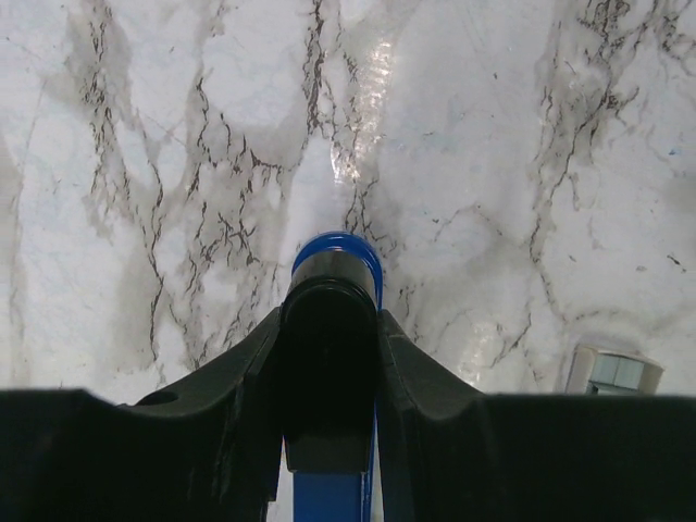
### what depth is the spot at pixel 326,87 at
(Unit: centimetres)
~17.7 centimetres.

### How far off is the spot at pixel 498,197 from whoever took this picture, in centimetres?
~17.9 centimetres.

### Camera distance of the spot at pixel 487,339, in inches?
~7.2 inches.

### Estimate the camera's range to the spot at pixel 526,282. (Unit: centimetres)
~18.1 centimetres.

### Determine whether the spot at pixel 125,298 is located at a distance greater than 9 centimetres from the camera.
Yes.

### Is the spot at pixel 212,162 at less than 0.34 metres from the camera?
Yes.

